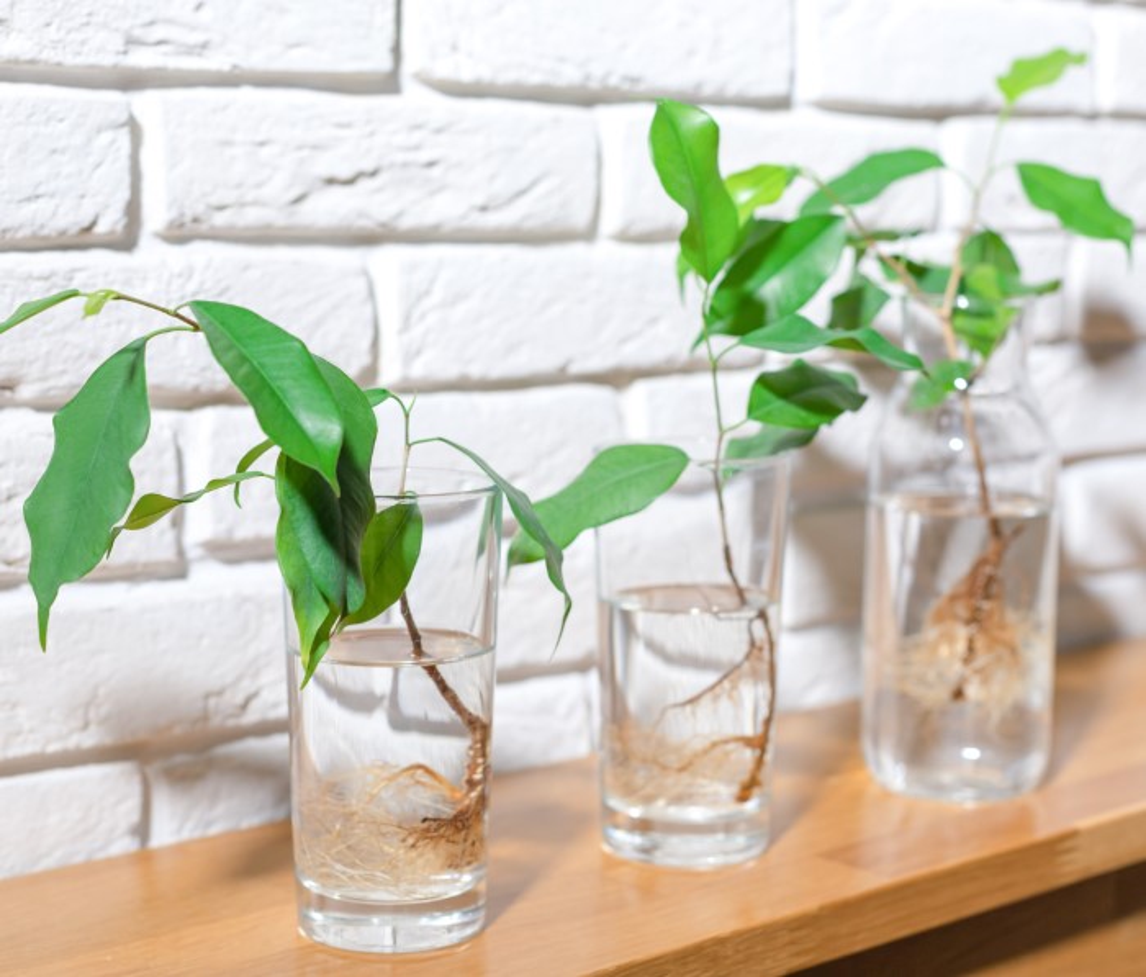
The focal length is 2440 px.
| the clear glass bottle at (961, 585) farther than the large green leaf at (87, 475) by | 0.28 m |
| the painted brick at (370, 167) depth (from camera) | 0.98 m |
| Euclidean the painted brick at (370, 167)–the large green leaf at (87, 475) | 0.27 m |
| camera range to point (162, 2) | 0.92 m |
| further back: point (983, 252) or point (665, 658) | Point (983, 252) |
| depth reading for point (588, 280) | 1.05 m |
